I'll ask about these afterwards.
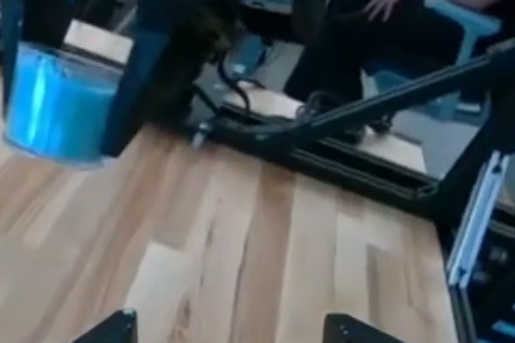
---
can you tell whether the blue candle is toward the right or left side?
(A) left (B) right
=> A
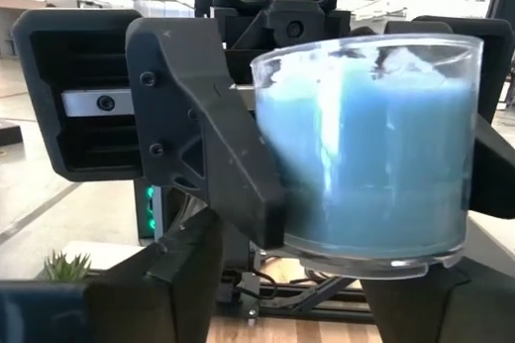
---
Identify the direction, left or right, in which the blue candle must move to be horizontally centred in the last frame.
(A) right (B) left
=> B
